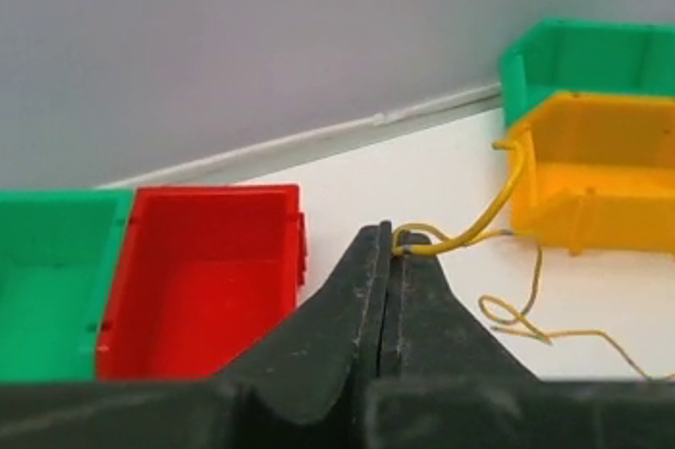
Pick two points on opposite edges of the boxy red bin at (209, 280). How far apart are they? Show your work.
Actual size ≈ 12.1 cm
Opposite edges: (114, 282), (301, 282)
Apparent size = 301 - 114 = 187 px
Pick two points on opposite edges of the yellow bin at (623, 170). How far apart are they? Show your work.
Actual size ≈ 13.0 cm
Opposite edges: (624, 247), (630, 97)
Apparent size = √((630 - 624)² + (247 - 97)²) = 150 px
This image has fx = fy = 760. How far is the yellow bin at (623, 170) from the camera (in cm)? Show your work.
Depth = focal length × actual size / apparent size = 760 × 13.0 / 150 = 65.9 cm
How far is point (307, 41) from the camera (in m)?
0.669
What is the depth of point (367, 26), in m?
0.687
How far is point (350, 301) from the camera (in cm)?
10.3
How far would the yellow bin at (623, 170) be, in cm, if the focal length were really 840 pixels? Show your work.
Depth = focal length × actual size / apparent size = 840 × 13.0 / 150 = 72.8 cm
